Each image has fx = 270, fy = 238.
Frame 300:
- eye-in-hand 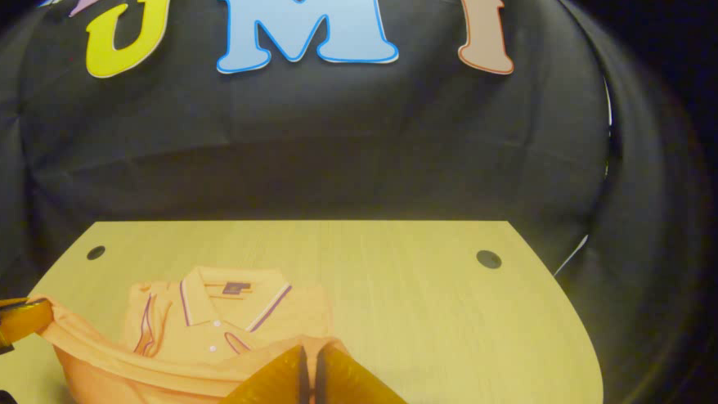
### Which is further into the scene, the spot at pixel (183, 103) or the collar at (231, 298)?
That would be the spot at pixel (183, 103).

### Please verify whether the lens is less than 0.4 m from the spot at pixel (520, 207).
No.

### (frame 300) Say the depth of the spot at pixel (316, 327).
Roughly 0.294 m.

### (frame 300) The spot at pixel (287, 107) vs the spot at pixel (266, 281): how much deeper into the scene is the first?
Roughly 0.089 m farther from the camera.

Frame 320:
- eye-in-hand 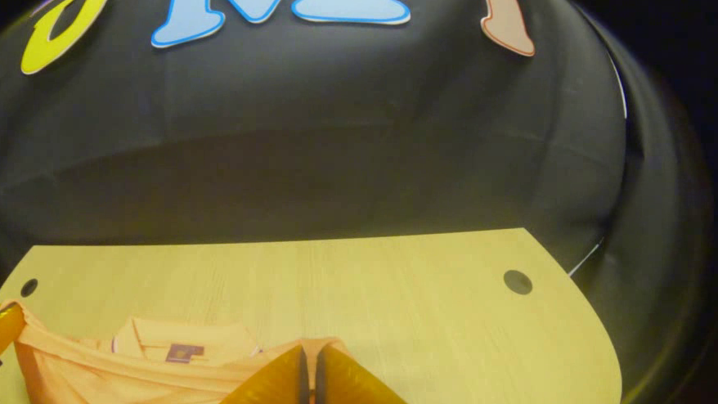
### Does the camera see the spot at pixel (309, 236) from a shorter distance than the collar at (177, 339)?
No.

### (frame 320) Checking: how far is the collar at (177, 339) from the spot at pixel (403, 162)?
Close to 0.402 m.

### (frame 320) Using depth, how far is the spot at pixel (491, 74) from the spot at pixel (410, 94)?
Looks like 0.171 m.

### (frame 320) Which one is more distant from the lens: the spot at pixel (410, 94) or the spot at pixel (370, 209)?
The spot at pixel (370, 209) sits farther back.

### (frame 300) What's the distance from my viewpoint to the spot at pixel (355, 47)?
It's about 0.430 m away.

